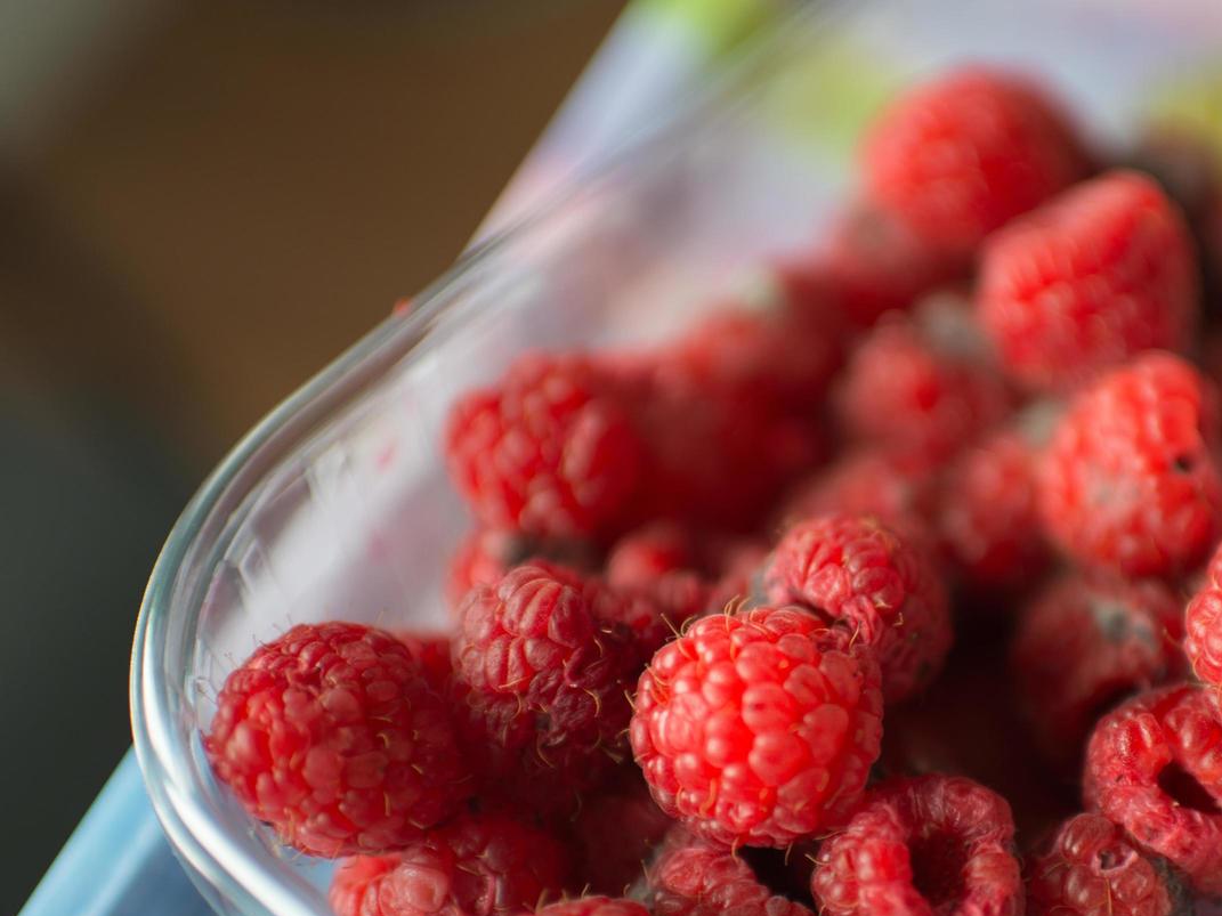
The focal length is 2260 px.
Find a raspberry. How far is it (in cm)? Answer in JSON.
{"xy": [336, 739], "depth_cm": 17.8}
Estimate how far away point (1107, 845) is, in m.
0.184
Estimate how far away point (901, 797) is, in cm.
18.3
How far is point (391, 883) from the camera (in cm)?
18.4
